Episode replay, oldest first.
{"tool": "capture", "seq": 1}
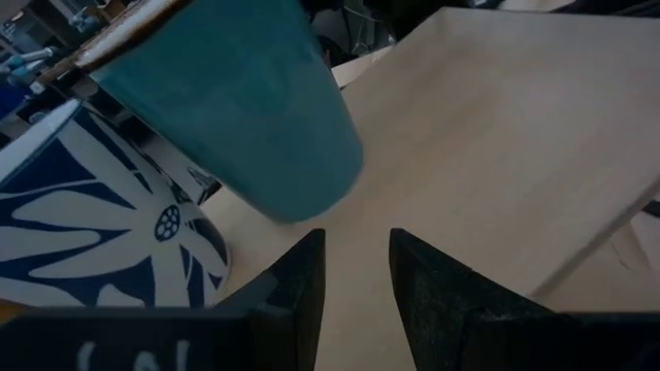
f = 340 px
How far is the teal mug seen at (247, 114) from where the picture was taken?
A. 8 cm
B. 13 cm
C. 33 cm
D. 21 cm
B
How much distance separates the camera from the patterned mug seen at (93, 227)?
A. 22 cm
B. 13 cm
B
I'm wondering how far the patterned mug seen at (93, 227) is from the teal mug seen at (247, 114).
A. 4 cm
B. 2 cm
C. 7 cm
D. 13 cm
C
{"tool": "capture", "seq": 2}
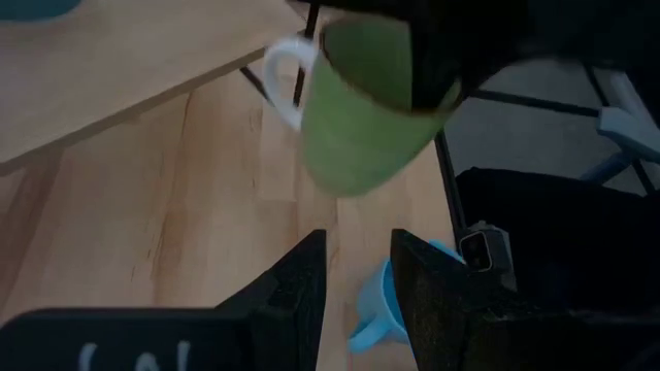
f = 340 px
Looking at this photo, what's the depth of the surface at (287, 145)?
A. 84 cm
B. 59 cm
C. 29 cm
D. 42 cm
D
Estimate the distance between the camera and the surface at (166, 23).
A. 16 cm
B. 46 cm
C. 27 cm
C
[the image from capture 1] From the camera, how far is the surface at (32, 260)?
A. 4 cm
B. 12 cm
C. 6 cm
B
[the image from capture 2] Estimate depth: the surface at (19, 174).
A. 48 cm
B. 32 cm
B
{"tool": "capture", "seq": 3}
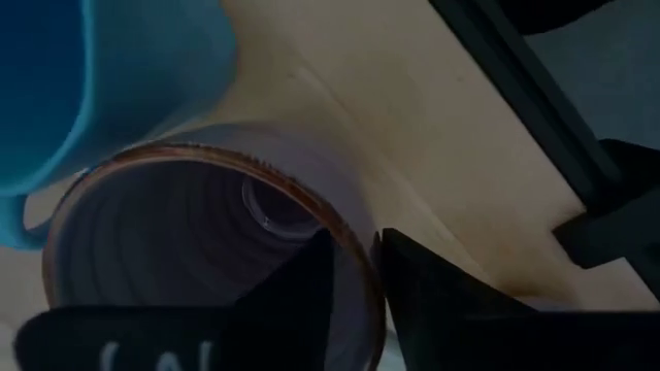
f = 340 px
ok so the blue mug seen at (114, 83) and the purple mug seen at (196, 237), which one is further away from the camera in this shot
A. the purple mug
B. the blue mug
A
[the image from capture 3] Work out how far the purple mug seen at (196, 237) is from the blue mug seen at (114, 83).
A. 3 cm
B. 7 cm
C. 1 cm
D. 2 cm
B
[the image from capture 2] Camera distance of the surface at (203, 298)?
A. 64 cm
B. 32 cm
B
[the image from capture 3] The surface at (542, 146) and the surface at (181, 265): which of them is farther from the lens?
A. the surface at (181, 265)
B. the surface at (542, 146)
B
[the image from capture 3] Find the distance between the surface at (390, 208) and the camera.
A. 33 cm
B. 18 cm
B
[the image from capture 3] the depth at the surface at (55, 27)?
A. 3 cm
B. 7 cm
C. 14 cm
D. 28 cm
C
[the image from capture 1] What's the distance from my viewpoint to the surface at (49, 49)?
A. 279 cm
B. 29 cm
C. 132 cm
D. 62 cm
A
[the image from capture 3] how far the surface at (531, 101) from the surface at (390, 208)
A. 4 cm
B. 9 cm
B
